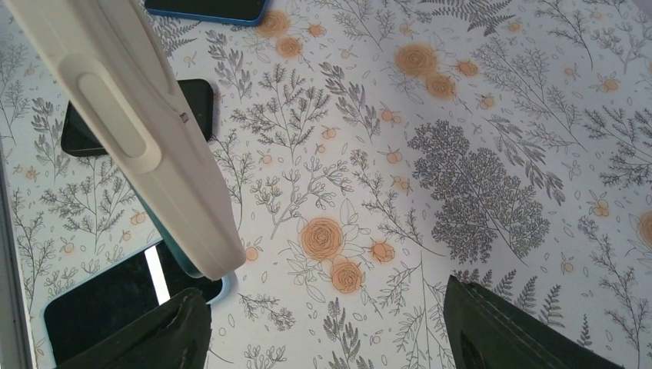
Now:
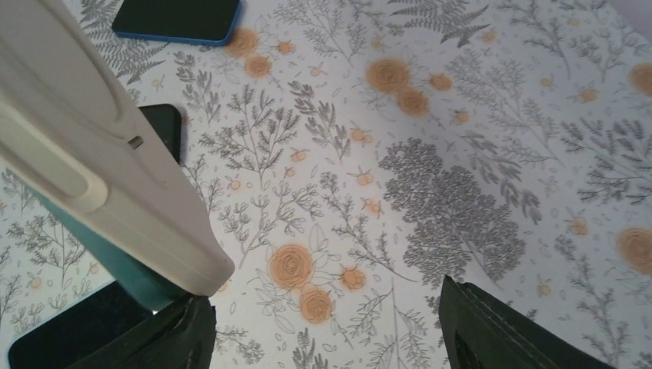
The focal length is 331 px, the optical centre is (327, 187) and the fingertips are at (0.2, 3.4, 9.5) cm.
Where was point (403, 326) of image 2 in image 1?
[431, 298]
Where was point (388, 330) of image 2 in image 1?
[417, 301]
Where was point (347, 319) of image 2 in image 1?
[377, 290]
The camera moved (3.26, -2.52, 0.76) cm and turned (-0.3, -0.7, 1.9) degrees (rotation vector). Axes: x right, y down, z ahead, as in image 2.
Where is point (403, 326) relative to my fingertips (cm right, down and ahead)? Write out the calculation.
In image 1: (431, 298)
Lens distortion: small
Corrected for the turn = (431, 298) rotated by (0.3, 0.7, -1.9) degrees = (439, 293)
Disparity in x = 439 - 403 = 36 px
Pixels from centre = 439 - 327 = 112 px
Depth = (focal length · move right - pixels from centre · move ahead) / disparity = (331 · 3.26 - 112 · 0.76) / 36 = (1079.06 - 85.12) / 36 = 993.94 / 36 = 27.6 cm
Right of the camera = (x - centre x) · depth / focal length = (403 - 327) · 27.6 / 331 = 6.3 cm
Down from the camera = (y - centre y) · depth / focal length = (326 - 187) · 27.6 / 331 = 11.6 cm
Offset = (right, down, depth) - fingertips = (6.3, 11.6, 27.6) - (0.2, 3.4, 9.5) = (6.1, 8.2, 18.1) cm
Would the fingertips close on that exact spot? no
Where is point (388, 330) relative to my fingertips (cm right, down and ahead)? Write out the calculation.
In image 1: (417, 301)
Lens distortion: small
Corrected for the turn = (417, 301) rotated by (0.3, 0.7, -1.9) degrees = (425, 296)
Disparity in x = 425 - 388 = 37 px
Pixels from centre = 425 - 327 = 98 px
Depth = (focal length · move right - pixels from centre · move ahead) / disparity = (331 · 3.26 - 98 · 0.76) / 37 = (1079.06 - 74.48) / 37 = 1004.58 / 37 = 27.2 cm
Right of the camera = (x - centre x) · depth / focal length = (388 - 327) · 27.2 / 331 = 5.0 cm
Down from the camera = (y - centre y) · depth / focal length = (330 - 187) · 27.2 / 331 = 11.8 cm
Offset = (right, down, depth) - fingertips = (5.0, 11.8, 27.2) - (0.2, 3.4, 9.5) = (4.8, 8.4, 17.7) cm
Would the fingertips close on that exact spot? no
